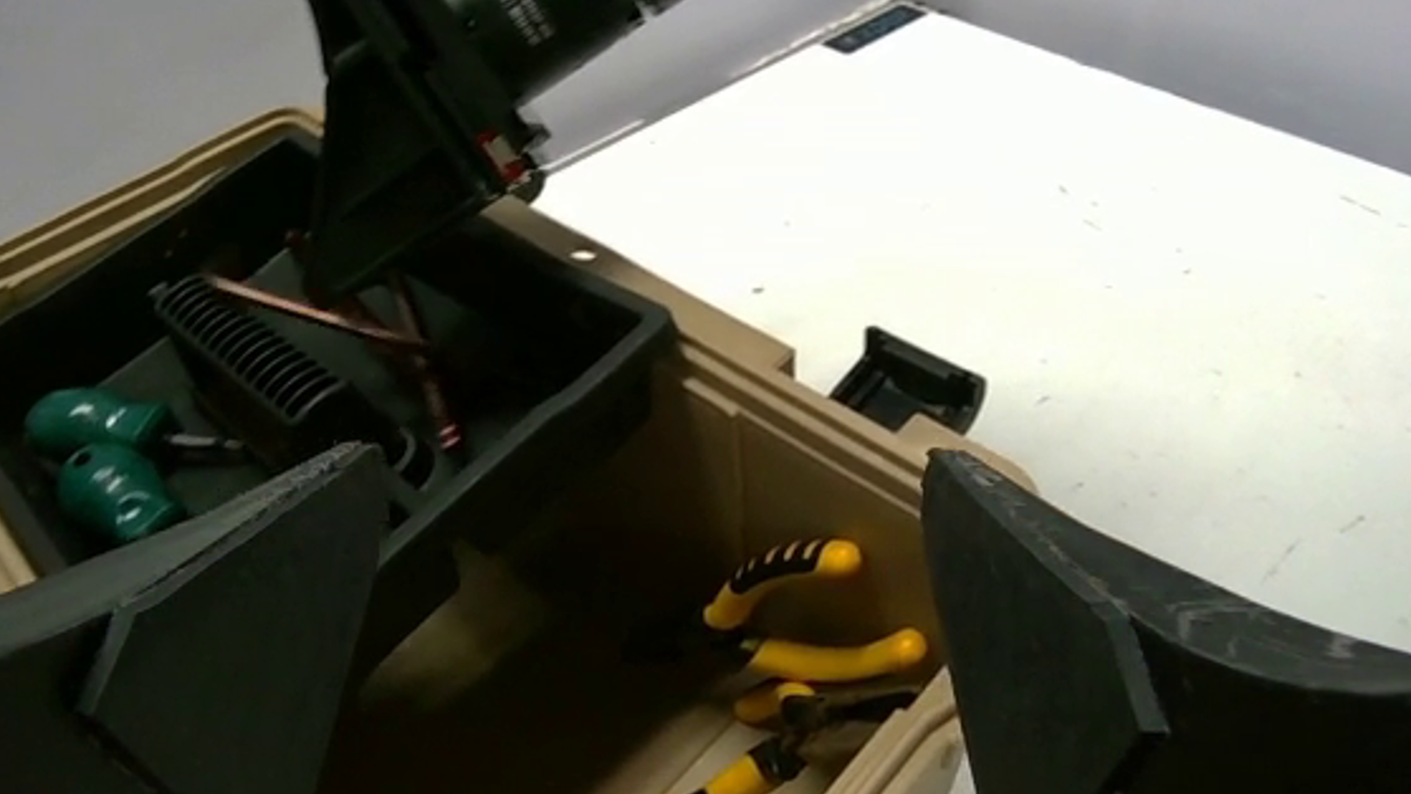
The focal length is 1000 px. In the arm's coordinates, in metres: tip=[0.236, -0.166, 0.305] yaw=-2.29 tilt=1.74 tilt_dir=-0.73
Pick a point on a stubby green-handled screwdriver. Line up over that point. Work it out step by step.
Stubby green-handled screwdriver: at (77, 418)
Going straight down, the gripper lands: below the picture
Offset right in the picture: about -0.260 m
Offset up in the picture: about 0.184 m
Picture right, in the arm's axes = (cos(yaw), sin(yaw)) = (cos(-2.29), sin(-2.29)) = (-0.659, -0.752)
Picture up, in the arm's axes = (-sin(yaw), cos(yaw)) = (0.752, -0.659)
Move = offset right * picture right + offset up * picture up = -0.260 * (-0.659, -0.752) + 0.184 * (0.752, -0.659) = (0.310, 0.074) m
Goal = tip + move = (0.236, -0.166) + (0.310, 0.074) = (0.546, -0.092) m
Distance to move = sqrt(0.310^2 + 0.074^2) = 0.319 m
Lined up before moving (within 0.02 m)? 0.319 >= 0.02, so no
